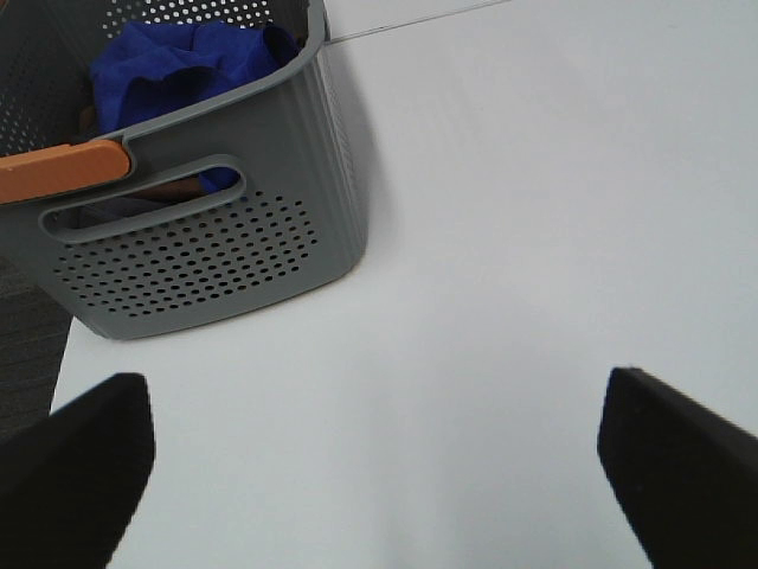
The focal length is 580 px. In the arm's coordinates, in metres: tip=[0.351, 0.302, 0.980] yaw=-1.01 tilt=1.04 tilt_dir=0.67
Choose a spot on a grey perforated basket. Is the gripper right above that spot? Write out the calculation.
Grey perforated basket: pixel (201, 254)
Where the gripper would land: below the image
Gap right in the image ≈ -0.144 m
Gap up in the image ≈ 0.192 m
Image right, in the arm's axes = (cos(yaw), sin(yaw)) = (cos(-1.01), sin(-1.01)) = (0.532, -0.847)
Image up, in the arm's axes = (-sin(yaw), cos(yaw)) = (0.847, 0.532)
Move = gap right × image right + gap up × image up = -0.144 × (0.532, -0.847) + 0.192 × (0.847, 0.532) = (0.086, 0.224) m
Target = tip + move = (0.351, 0.302) + (0.086, 0.224) = (0.437, 0.526) m
Length of the move = √(0.086² + 0.224²) = 0.240 m
Lined up (within 0.02 m)? 0.240 ≥ 0.02, so no
